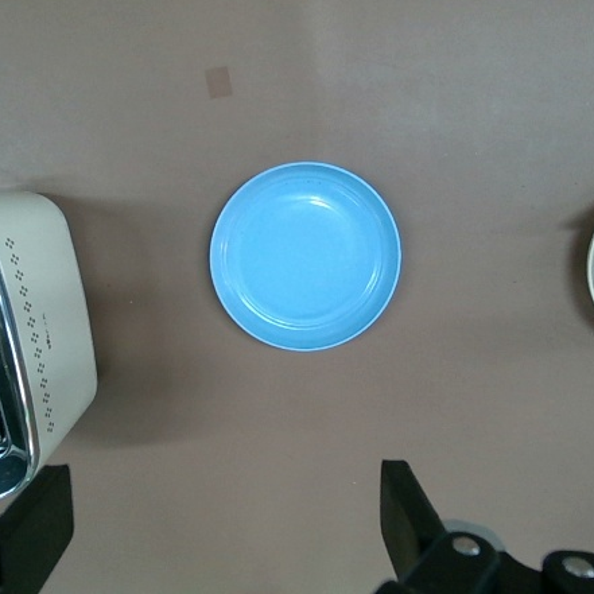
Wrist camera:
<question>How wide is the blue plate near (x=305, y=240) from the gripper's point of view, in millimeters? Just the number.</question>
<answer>197</answer>
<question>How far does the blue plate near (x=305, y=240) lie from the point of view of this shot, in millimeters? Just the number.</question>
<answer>552</answer>
